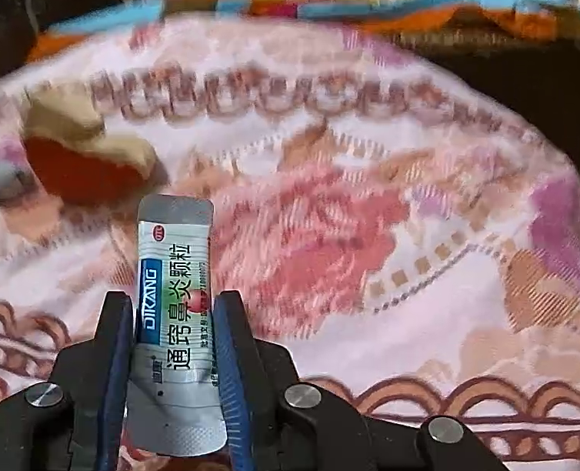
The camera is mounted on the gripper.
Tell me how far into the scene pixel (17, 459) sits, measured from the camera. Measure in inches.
~2.3 inches
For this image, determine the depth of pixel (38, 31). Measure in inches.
~44.1 inches
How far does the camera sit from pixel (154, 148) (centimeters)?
~21.4 centimeters
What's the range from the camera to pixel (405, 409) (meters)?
~0.118 meters
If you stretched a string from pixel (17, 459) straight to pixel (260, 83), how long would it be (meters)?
~0.217 meters
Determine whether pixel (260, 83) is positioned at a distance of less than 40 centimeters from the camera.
Yes
